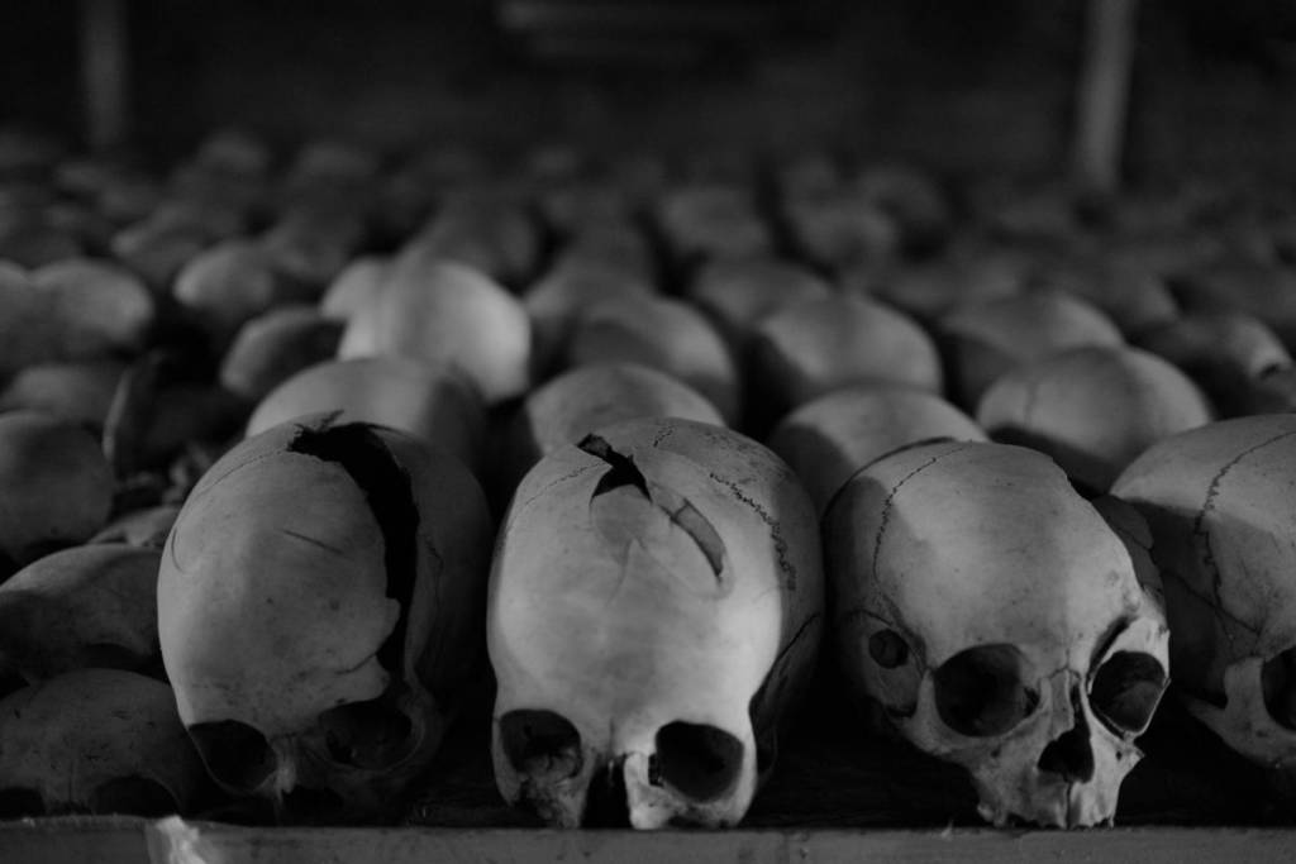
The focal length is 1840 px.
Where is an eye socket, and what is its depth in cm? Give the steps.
Location: (984, 691)
Edge pixels: (935, 700), (1025, 683)
Apparent span = √((1025 − 935)² + (700 − 683)²) = 92 px
Real span ≈ 3.8 cm
Distance = focal length × real span / apparent span = 1840 × 3.8 / 92 = 76.0 cm
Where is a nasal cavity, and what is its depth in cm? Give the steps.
Location: (1071, 752)
Edge pixels: (1065, 778), (1077, 695)
Apparent span = √((1077 − 1065)² + (778 − 695)²) = 84 px
Real span ≈ 3.5 cm
Distance = focal length × real span / apparent span = 1840 × 3.5 / 84 = 76.7 cm
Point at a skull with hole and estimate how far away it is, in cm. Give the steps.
Location: (651, 625)
Edge pixels: (600, 822), (697, 423)
Apparent span = √((697 − 600)² + (822 − 423)²) = 411 px
Real span ≈ 16.8 cm
Distance = focal length × real span / apparent span = 1840 × 16.8 / 411 = 75.2 cm
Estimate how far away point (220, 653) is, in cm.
74.3
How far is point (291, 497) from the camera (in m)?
0.78
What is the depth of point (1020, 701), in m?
0.76
